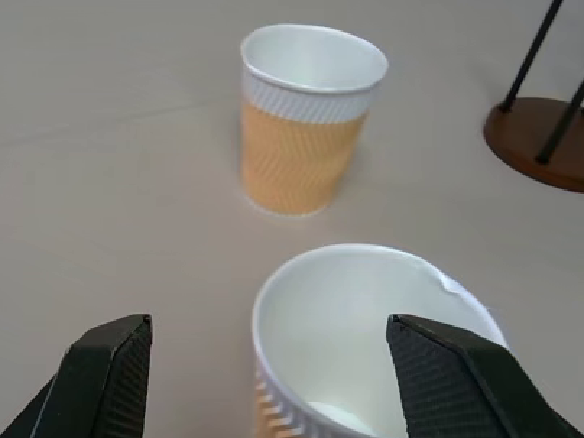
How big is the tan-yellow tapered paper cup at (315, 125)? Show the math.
Real span: about 10.0 cm
Edge pixels: (315, 26), (315, 210)
Span in the image = 210 - 26 = 184 px
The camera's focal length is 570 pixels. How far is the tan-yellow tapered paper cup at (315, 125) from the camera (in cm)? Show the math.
Depth = focal length * real span / span in the image = 570 * 10.0 / 184 = 31.0 cm
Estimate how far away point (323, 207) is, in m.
0.34
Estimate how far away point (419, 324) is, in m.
0.10
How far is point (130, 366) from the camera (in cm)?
8.5
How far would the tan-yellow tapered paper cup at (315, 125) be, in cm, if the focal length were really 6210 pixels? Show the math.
Depth = focal length * real span / span in the image = 6210 * 10.0 / 184 = 337.5 cm
